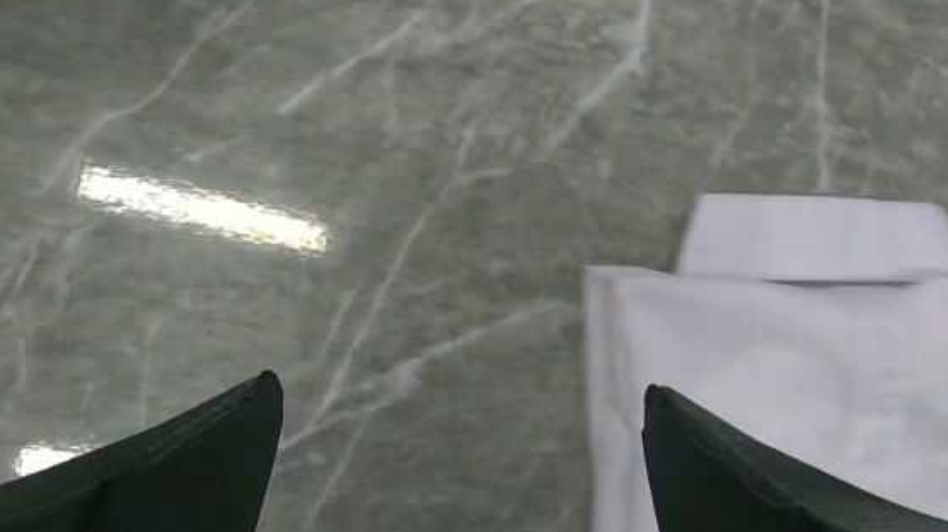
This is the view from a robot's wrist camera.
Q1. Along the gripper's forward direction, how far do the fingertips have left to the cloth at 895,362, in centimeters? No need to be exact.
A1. Around 12 cm

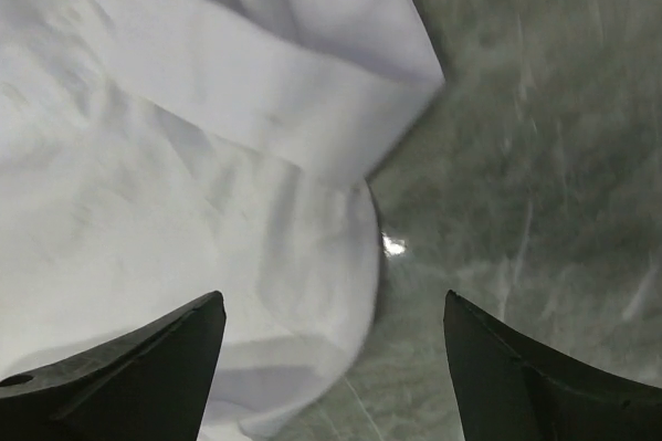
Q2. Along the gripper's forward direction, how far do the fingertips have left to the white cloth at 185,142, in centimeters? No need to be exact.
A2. Around 8 cm

